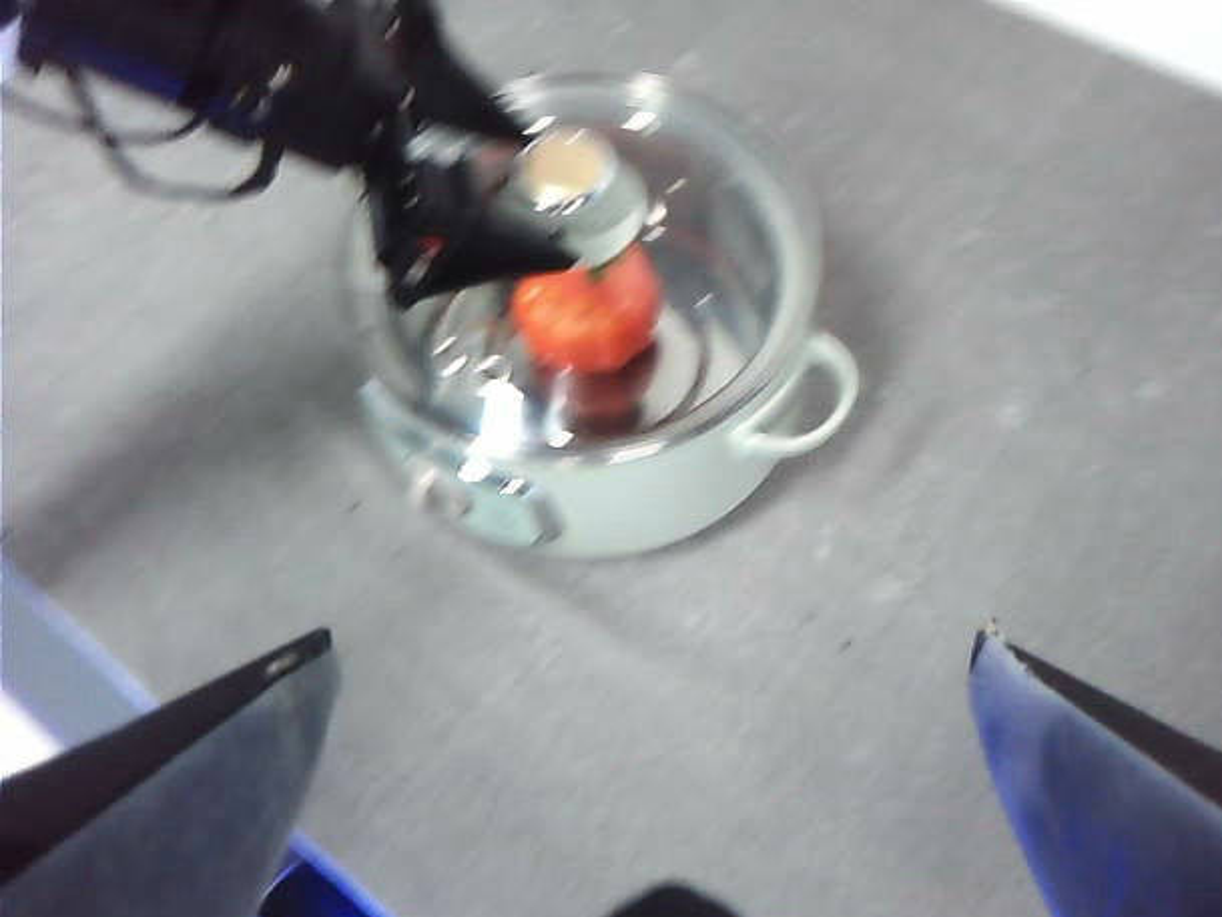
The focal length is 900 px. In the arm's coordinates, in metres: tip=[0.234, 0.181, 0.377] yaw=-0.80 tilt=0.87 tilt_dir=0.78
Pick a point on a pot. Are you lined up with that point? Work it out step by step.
Pot: at (621, 504)
Where the gripper would land if lowered straight down: (647, 878)
Error right in the picture ≈ -0.016 m
Error up in the picture ≈ 0.160 m
Picture right, in the arm's axes = (cos(yaw), sin(yaw)) = (cos(-0.80), sin(-0.80)) = (0.697, -0.717)
Picture up, in the arm's axes = (-sin(yaw), cos(yaw)) = (0.717, 0.697)
Move = error right × picture right + error up × picture up = -0.016 × (0.697, -0.717) + 0.160 × (0.717, 0.697) = (0.104, 0.123) m
Target = tip + move = (0.234, 0.181) + (0.104, 0.123) = (0.338, 0.304) m
Length of the move = √(0.104² + 0.123²) = 0.161 m
Lined up (within 0.02 m)? 0.161 ≥ 0.02, so no
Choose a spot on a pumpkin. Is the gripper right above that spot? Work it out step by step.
Pumpkin: at (586, 312)
Where the gripper would land if lowered straight down: (647, 878)
Error right in the picture ≈ -0.037 m
Error up in the picture ≈ 0.266 m
Picture right, in the arm's axes = (cos(yaw), sin(yaw)) = (cos(-0.80), sin(-0.80)) = (0.697, -0.717)
Picture up, in the arm's axes = (-sin(yaw), cos(yaw)) = (0.717, 0.697)
Move = error right × picture right + error up × picture up = -0.037 × (0.697, -0.717) + 0.266 × (0.717, 0.697) = (0.165, 0.212) m
Target = tip + move = (0.234, 0.181) + (0.165, 0.212) = (0.399, 0.393) m
Length of the move = √(0.165² + 0.212²) = 0.269 m
Lined up (within 0.02 m)? 0.269 ≥ 0.02, so no
